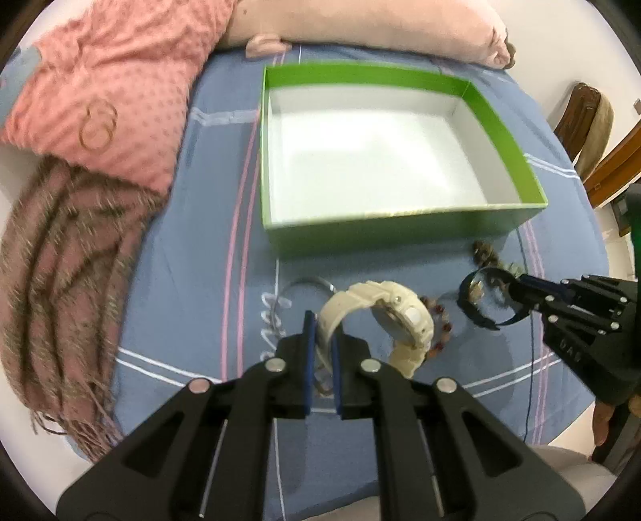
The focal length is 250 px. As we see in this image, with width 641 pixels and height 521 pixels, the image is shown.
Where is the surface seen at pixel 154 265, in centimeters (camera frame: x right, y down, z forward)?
(-16.4, 1.0, 20.4)

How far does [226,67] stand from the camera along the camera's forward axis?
310 mm

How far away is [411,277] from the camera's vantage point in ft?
0.686

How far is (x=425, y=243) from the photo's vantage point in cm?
21.9

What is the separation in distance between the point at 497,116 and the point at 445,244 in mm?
179

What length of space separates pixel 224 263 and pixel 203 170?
115 millimetres

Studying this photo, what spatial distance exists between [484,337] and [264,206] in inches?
8.96

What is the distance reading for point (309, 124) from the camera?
0.857 feet

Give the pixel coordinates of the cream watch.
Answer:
(385,317)

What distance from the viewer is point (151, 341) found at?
182mm

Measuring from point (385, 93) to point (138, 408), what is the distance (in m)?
0.450

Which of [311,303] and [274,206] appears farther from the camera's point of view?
[274,206]

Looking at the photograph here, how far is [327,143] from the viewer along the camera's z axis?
0.827 ft

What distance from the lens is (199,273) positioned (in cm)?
20.5

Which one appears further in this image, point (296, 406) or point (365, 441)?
point (365, 441)

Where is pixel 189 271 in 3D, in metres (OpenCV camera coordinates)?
(-0.121, 0.015, 0.204)

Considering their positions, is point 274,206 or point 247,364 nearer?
point 247,364

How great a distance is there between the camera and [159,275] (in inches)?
7.95
